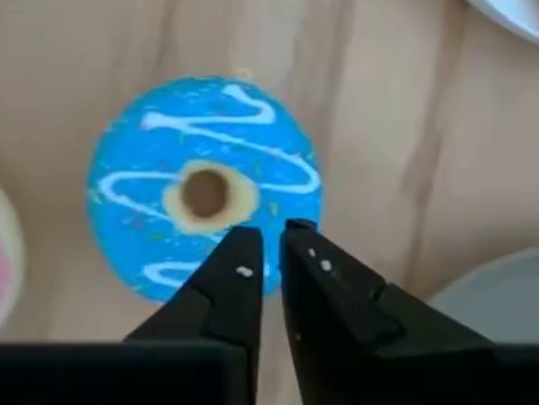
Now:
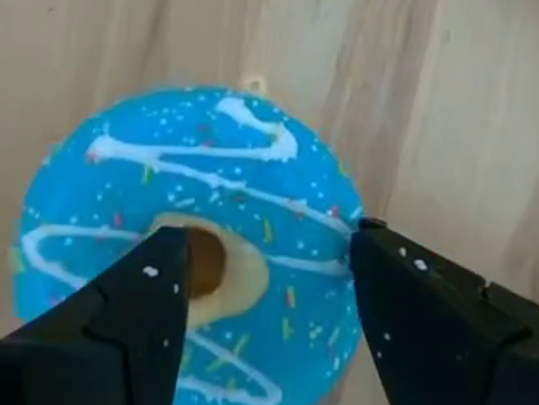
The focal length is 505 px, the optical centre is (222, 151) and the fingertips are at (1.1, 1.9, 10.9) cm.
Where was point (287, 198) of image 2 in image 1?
[269, 147]
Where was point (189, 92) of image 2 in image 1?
[202, 81]
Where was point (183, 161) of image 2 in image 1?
[204, 126]
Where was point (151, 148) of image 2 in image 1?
[184, 119]
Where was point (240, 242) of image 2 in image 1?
[241, 176]
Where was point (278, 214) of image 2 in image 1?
[263, 157]
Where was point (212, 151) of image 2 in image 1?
[222, 119]
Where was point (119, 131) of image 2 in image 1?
[163, 108]
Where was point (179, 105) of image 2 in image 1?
[199, 90]
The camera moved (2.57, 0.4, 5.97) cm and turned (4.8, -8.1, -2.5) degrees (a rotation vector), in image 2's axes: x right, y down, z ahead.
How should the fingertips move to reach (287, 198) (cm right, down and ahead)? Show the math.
In image 1: (269, 147)
Lens distortion: small
With the camera's turn undone = (269, 147) rotated by (-4.8, 8.1, 2.5) degrees = (342, 194)
Shift in x = 342 - 287 = 55 px
Pixels from centre = 342 - 222 = 120 px
Depth = (focal length * move right - pixels from centre * move ahead) / shift = (505 * 2.57 - 120 * 5.97) / 55 = (1297.85 - 716.4) / 55 = 581.45 / 55 = 10.6 cm
Right of the camera = (x - centre x) * depth / focal length = (287 - 222) * 10.6 / 505 = 1.4 cm
Down from the camera = (y - centre y) * depth / focal length = (198 - 151) * 10.6 / 505 = 1.0 cm
From the fingertips = (right, down, depth) - fingertips = (1.4, 1.0, 10.6) - (1.1, 1.9, 10.9) = (0.3, -0.9, -0.3) cm
Between the fingers? yes
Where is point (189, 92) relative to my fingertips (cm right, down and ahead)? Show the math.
In image 1: (202, 81)
Lens distortion: small
With the camera's turn undone = (202, 81) rotated by (-4.8, 8.1, 2.5) degrees = (276, 124)
Shift in x = 276 - 189 = 87 px
Pixels from centre = 276 - 222 = 54 px
Depth = (focal length * move right - pixels from centre * move ahead) / shift = (505 * 2.57 - 54 * 5.97) / 87 = (1297.85 - 322.38) / 87 = 975.47 / 87 = 11.2 cm
Right of the camera = (x - centre x) * depth / focal length = (189 - 222) * 11.2 / 505 = -0.7 cm
Down from the camera = (y - centre y) * depth / focal length = (92 - 151) * 11.2 / 505 = -1.3 cm
From the fingertips = (right, down, depth) - fingertips = (-0.7, -1.3, 11.2) - (1.1, 1.9, 10.9) = (-1.8, -3.2, 0.3) cm
Between the fingers? no
